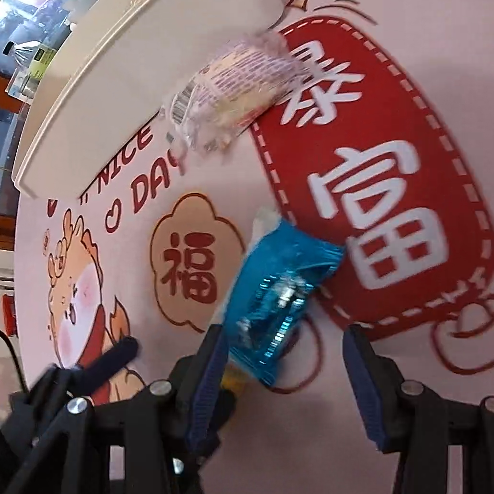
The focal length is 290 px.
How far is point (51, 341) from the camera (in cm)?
29.1
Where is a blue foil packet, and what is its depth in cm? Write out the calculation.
Position in the image: (284, 268)
Endpoints: (236, 278), (302, 315)
Size in the image = sqrt((302 - 236)**2 + (315 - 278)**2) = 76 px
Actual size ~ 3.4 cm
Distance = focal length * actual size / size in the image = 290 * 3.4 / 76 = 13.0 cm
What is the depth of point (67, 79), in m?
0.294
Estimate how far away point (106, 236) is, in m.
0.230
